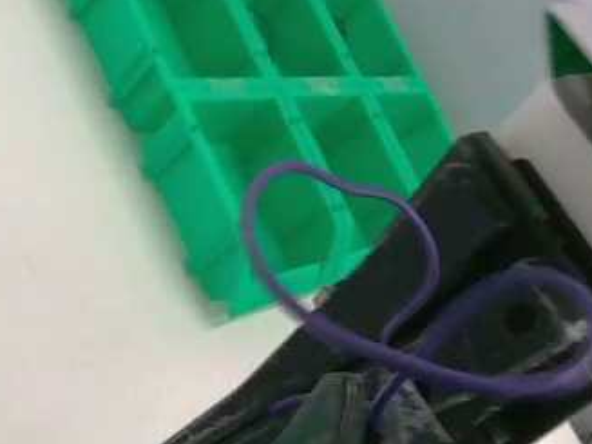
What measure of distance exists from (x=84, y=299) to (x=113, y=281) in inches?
1.16

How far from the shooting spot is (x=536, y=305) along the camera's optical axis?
0.176m

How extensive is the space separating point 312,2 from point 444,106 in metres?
0.231

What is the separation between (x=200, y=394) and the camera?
61.5 centimetres

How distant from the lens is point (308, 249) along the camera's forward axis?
2.336 ft

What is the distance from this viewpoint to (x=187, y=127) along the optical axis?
637 millimetres

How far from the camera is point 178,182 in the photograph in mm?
661

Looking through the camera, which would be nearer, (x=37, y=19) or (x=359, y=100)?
(x=37, y=19)

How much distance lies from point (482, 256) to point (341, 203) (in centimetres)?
51.3

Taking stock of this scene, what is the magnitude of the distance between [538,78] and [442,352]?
77.5 centimetres

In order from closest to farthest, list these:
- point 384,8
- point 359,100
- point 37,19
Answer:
point 37,19, point 359,100, point 384,8

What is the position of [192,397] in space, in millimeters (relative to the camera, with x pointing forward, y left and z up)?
(611, 78, -136)

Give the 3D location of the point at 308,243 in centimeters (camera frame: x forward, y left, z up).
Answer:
(71.2, -1.3, -2.0)

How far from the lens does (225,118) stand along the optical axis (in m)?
0.709

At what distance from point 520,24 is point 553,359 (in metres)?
0.790

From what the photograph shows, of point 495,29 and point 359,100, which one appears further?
point 495,29

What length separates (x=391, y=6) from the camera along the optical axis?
990 mm

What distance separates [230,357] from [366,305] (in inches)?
18.28

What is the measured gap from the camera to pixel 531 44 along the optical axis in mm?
894

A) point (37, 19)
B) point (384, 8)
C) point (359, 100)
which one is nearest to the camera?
point (37, 19)

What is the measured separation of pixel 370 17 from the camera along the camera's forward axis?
2.995ft

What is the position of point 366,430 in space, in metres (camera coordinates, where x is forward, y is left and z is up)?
(0.109, -0.010, -0.030)
